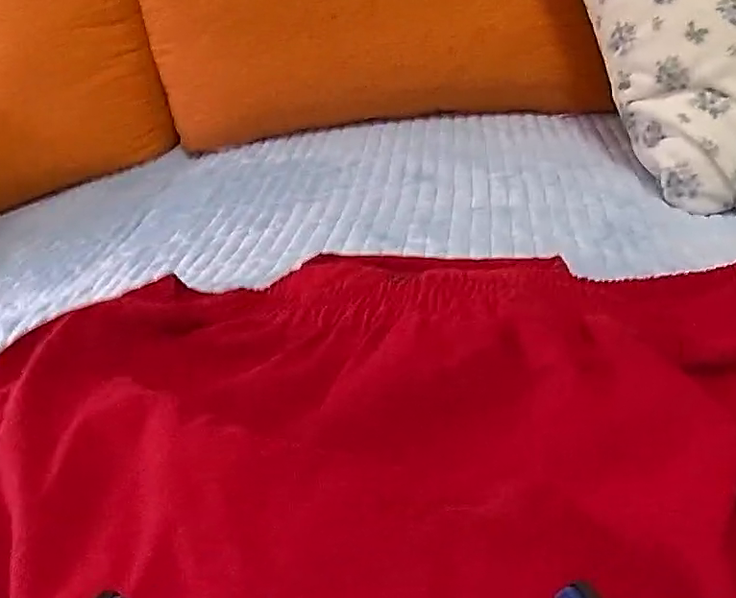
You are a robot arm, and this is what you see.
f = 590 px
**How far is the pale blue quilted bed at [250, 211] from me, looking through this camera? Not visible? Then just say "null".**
Approx. 59.8cm

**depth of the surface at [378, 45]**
Approx. 67.2cm

